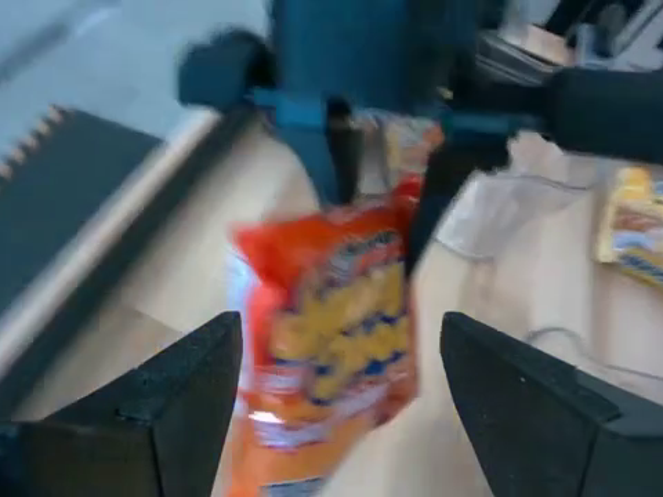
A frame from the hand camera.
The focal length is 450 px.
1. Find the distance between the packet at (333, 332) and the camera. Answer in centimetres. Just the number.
16.4
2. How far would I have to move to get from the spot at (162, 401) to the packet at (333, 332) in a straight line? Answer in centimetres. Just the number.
10.5
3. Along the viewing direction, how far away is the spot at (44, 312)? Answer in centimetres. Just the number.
24.9
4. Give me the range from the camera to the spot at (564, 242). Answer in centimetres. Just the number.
40.2
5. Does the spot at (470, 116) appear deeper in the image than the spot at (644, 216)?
No
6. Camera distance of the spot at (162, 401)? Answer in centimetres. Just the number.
6.2
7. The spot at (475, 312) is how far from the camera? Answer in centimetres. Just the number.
33.9
